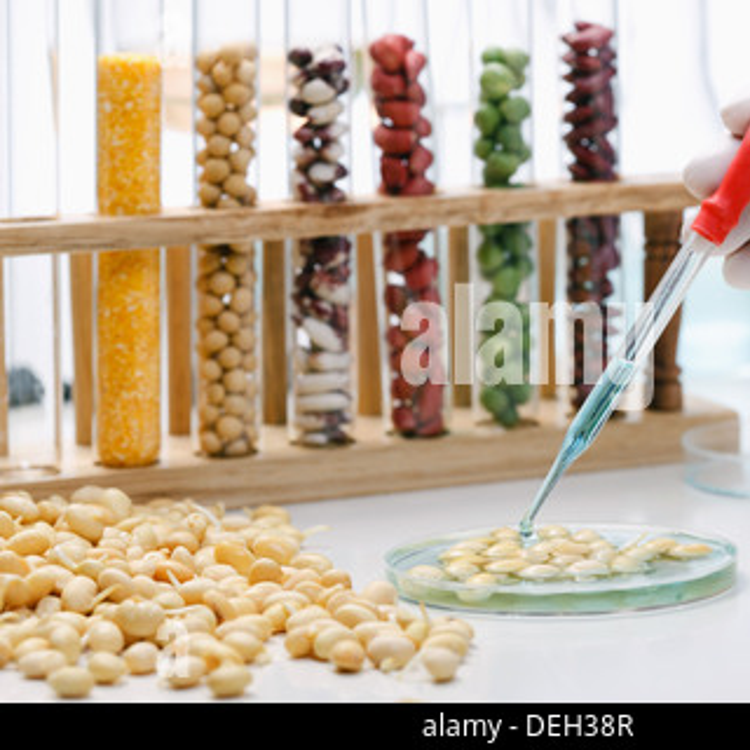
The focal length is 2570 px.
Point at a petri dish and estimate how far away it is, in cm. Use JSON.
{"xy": [573, 594], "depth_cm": 67.9}
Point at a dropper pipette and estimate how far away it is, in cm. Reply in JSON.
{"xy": [666, 301], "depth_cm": 73.2}
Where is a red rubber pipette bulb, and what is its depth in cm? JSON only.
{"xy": [739, 181], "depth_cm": 72.0}
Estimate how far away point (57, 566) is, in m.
0.68
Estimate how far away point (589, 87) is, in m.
0.84
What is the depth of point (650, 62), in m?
0.87
